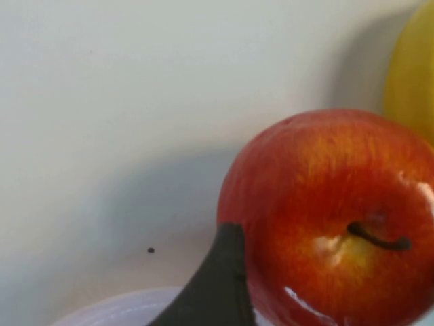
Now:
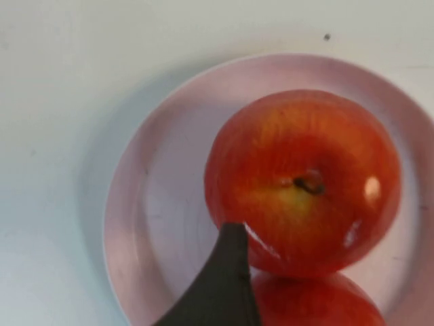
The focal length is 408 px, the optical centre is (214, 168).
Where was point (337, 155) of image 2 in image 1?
moved
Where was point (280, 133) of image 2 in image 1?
moved
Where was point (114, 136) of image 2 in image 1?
out of view
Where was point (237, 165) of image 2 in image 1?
moved
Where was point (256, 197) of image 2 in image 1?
moved
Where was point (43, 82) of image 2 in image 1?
out of view
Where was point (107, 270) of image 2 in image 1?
out of view
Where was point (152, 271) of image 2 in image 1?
out of view
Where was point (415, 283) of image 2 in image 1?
out of view
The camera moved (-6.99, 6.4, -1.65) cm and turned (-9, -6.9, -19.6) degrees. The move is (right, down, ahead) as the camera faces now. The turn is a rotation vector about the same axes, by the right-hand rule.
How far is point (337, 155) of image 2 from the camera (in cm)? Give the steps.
Match in image 1: it moved, so can't triangulate
Estimated depth ≈ 14.7 cm
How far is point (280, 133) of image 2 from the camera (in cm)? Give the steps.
Match in image 1: it moved, so can't triangulate
Estimated depth ≈ 15.1 cm
